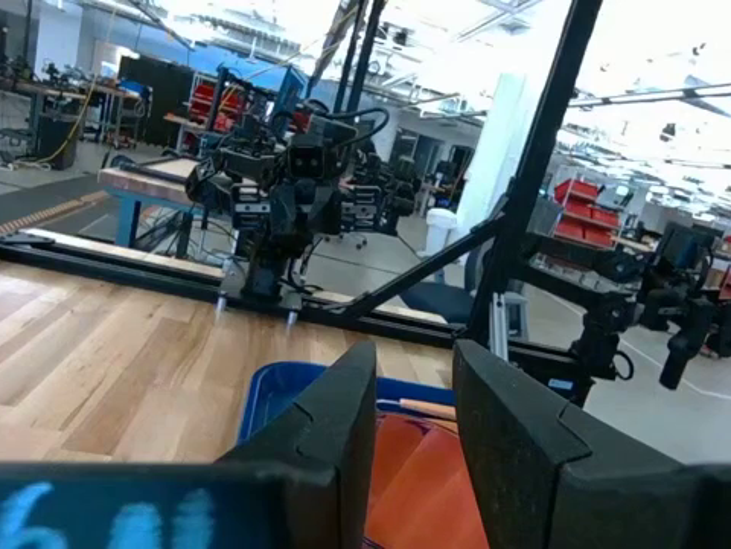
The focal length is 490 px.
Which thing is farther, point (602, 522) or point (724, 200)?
point (724, 200)

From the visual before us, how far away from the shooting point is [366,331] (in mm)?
810

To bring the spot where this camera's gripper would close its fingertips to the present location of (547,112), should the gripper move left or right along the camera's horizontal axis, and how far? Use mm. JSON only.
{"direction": "right", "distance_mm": 256}

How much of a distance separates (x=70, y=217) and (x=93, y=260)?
3.75 m

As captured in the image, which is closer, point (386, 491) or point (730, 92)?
point (386, 491)

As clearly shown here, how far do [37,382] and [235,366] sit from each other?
0.20m

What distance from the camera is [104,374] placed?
495mm

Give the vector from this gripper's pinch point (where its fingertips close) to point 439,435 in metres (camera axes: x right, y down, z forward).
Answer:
(0.022, 0.055, 0.118)

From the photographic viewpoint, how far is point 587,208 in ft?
16.69

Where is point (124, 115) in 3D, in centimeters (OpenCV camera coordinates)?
(-240.3, -158.6, 494.7)

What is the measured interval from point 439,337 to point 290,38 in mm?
4782

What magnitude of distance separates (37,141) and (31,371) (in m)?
5.60

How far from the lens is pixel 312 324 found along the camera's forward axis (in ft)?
2.56

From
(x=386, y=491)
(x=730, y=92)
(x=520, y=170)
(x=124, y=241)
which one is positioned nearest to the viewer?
(x=386, y=491)

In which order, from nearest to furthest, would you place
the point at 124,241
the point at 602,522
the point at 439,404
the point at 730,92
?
the point at 602,522, the point at 439,404, the point at 124,241, the point at 730,92

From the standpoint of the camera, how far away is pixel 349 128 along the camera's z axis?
0.68 metres

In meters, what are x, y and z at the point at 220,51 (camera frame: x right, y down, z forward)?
(-1.430, -2.197, 4.881)

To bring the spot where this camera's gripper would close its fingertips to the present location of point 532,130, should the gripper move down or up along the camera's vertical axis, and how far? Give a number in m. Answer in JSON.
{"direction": "up", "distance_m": 0.238}

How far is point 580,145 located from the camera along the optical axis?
5.10 m

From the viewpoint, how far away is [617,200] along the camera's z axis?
504.6 cm

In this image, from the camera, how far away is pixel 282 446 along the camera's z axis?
61mm

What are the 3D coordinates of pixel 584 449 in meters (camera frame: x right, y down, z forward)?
(0.027, 0.022, 0.061)

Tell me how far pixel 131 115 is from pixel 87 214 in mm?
1339

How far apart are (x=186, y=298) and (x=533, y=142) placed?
1.881 feet

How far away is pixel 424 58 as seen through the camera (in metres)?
5.07

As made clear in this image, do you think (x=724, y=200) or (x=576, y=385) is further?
(x=724, y=200)

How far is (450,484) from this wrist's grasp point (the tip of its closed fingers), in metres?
0.14
